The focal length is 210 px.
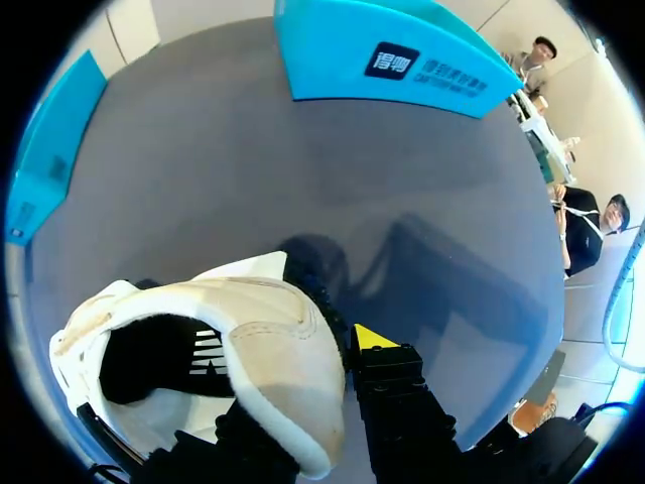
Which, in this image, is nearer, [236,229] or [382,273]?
[236,229]

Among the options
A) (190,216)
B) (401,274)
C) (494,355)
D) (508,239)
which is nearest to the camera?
(190,216)

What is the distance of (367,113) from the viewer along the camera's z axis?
22.8 centimetres

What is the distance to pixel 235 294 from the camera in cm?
7.5

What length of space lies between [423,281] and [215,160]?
255 millimetres

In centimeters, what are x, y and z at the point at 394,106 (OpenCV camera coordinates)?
(8.1, -19.8, 24.1)

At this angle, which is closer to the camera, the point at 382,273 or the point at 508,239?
the point at 382,273

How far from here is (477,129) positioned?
28.8 centimetres

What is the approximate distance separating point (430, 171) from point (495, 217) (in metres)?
0.14

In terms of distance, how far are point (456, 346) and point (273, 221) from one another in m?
0.26

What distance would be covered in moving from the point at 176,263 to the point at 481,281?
0.36 metres

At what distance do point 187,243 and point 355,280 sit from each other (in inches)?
6.48

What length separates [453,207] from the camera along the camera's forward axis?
24.0cm

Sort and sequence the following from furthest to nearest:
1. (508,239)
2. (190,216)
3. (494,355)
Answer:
(508,239), (494,355), (190,216)

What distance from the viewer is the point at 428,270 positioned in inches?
8.62

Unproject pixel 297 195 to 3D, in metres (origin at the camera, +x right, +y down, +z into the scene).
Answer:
(-0.036, -0.050, 0.195)

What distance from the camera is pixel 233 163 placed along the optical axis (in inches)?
7.20

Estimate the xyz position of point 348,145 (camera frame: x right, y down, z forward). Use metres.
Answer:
(0.013, -0.113, 0.214)

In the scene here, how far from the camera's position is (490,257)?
0.25 meters

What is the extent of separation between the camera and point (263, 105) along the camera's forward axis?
7.77 inches

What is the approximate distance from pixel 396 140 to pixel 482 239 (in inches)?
7.03

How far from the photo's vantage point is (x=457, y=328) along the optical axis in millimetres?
221

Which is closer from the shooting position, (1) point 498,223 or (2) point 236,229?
(2) point 236,229
